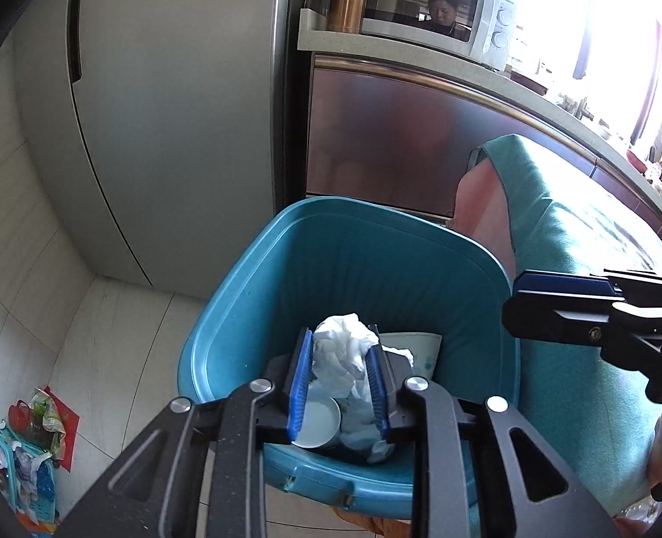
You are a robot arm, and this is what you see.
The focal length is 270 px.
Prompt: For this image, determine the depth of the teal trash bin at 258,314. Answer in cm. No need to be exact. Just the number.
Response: 19

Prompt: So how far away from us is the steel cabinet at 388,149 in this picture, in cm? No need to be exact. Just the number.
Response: 49

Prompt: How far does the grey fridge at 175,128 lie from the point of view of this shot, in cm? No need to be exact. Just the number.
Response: 39

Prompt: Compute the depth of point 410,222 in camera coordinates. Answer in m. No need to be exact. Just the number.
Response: 0.20

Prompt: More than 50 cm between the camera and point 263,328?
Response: no

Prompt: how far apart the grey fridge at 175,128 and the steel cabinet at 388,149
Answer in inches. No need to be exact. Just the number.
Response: 17

